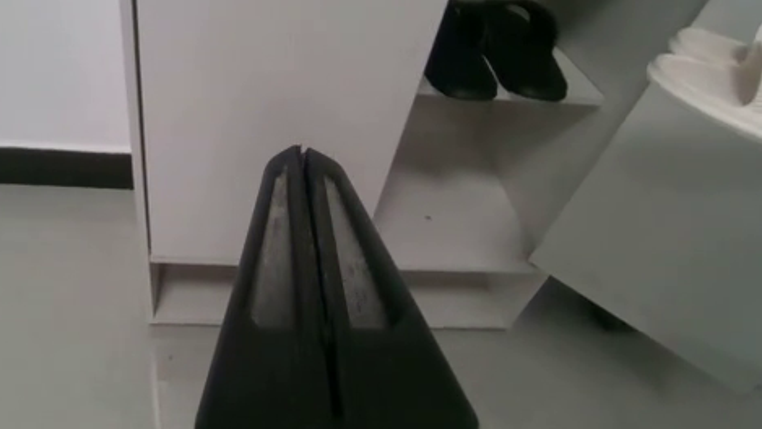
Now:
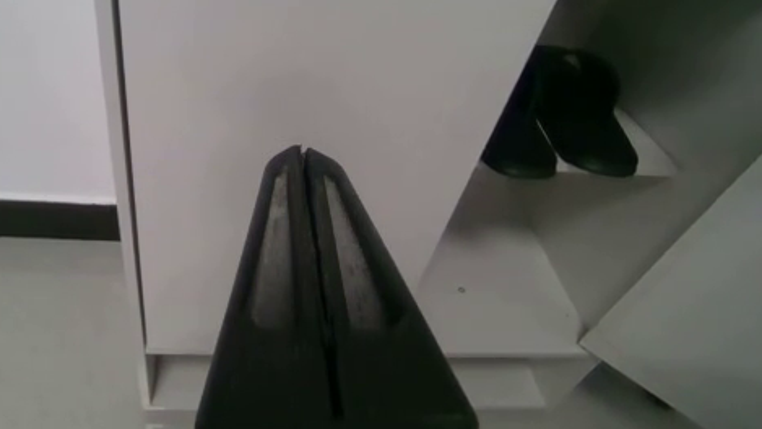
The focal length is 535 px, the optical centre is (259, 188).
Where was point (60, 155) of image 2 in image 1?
[73, 104]
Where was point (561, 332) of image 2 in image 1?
[512, 251]
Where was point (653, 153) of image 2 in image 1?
[583, 84]
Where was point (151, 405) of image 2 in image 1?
[155, 318]
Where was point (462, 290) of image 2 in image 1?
[428, 217]
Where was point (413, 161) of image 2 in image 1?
[369, 70]
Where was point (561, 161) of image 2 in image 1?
[501, 88]
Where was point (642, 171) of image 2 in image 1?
[574, 98]
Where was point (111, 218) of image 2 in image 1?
[125, 168]
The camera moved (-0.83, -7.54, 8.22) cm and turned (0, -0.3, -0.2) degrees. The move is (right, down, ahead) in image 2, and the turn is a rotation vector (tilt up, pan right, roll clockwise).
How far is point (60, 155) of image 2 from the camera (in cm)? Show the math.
Match in image 1: (73, 104)
Lens distortion: small
Without the rotation = (73, 104) rotated by (0, 0.3, 0.2) degrees = (76, 104)
Disparity in y = 104 - 155 = -51 px
Pixels from centre = 104 - 188 = -84 px
Depth = (focal length * move down - pixels from centre * move ahead) / disparity = (535 * (-7.54) - (-84) * 8.22) / (-51) = (-4033.9 - (-690.48)) / (-51) = -3343.42 / (-51) = 65.6 cm
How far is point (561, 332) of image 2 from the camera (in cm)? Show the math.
Match in image 1: (512, 251)
Lens distortion: small
Without the rotation = (512, 251) rotated by (0, 0.3, 0.2) degrees = (515, 252)
Disparity in y = 252 - 332 = -80 px
Pixels from centre = 252 - 188 = 64 px
Depth = (focal length * move down - pixels from centre * move ahead) / disparity = (535 * (-7.54) - 64 * 8.22) / (-80) = (-4033.9 - 526.08) / (-80) = -4559.98 / (-80) = 57.0 cm
